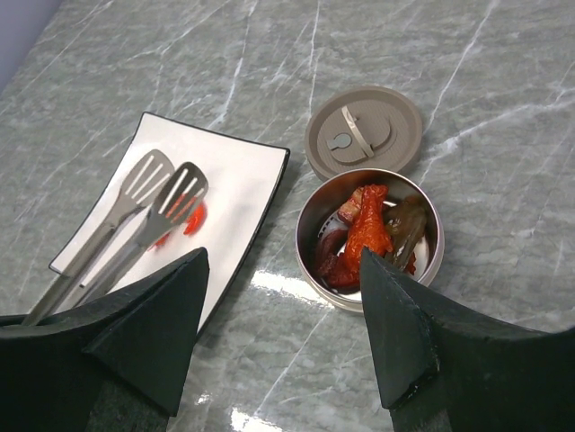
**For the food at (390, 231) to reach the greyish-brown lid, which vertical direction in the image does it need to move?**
Up.

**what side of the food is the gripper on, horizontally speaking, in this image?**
Left.

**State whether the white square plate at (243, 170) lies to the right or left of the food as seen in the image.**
Left.

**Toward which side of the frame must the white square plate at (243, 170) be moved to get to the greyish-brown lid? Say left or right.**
Right.

